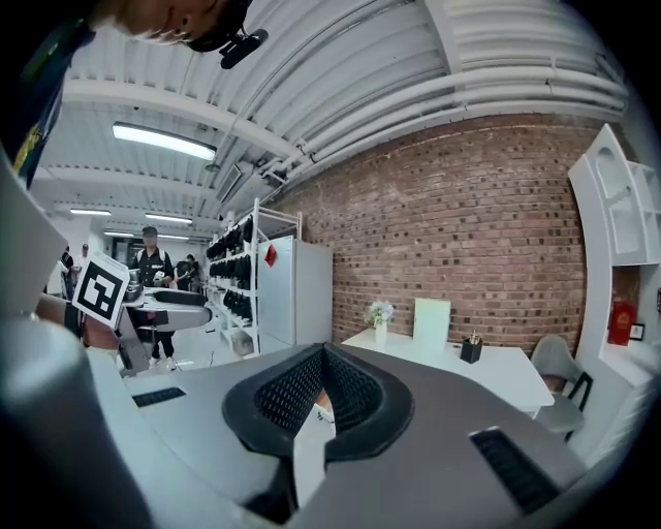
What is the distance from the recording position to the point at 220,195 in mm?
2256

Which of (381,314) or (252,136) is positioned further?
(252,136)

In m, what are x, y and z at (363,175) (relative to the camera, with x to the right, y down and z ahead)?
(0.339, -0.902, 1.421)

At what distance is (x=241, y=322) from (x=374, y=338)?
4.699 ft

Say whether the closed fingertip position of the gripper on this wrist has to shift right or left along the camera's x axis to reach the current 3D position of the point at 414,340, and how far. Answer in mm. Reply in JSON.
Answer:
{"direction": "right", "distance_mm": 637}

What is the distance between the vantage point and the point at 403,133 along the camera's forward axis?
112.6 cm

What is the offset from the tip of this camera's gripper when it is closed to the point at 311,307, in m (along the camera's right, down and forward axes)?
(-0.146, 0.310, 1.188)

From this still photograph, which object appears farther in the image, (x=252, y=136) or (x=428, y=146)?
(x=252, y=136)

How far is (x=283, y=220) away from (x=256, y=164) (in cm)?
107.8

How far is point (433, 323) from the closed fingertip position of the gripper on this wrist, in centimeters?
110.6

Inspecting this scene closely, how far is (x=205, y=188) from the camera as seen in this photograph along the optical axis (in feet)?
7.380

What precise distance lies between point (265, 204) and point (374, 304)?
255.3 centimetres

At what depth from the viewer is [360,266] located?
1.423 meters

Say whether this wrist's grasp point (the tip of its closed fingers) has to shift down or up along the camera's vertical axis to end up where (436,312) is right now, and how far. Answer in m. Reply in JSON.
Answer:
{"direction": "down", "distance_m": 0.259}

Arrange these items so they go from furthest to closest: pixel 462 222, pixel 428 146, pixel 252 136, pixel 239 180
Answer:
pixel 239 180 > pixel 252 136 > pixel 428 146 > pixel 462 222

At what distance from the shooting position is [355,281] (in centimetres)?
145.2

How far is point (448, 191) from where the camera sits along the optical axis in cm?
94.8

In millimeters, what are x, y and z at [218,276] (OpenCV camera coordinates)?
(-1787, 187, 2201)

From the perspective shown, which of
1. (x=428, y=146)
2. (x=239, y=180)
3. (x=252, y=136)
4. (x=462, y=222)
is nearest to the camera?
(x=462, y=222)

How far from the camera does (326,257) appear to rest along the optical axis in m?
1.477

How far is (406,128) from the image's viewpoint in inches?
41.19

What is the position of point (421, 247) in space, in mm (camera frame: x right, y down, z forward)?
(711, -134, 1091)

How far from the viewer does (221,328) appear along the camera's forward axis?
220.2 cm

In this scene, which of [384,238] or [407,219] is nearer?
[407,219]

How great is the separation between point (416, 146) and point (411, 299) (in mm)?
1327

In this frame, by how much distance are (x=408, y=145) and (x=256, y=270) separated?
184.9 cm

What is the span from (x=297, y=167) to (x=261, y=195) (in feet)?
3.273
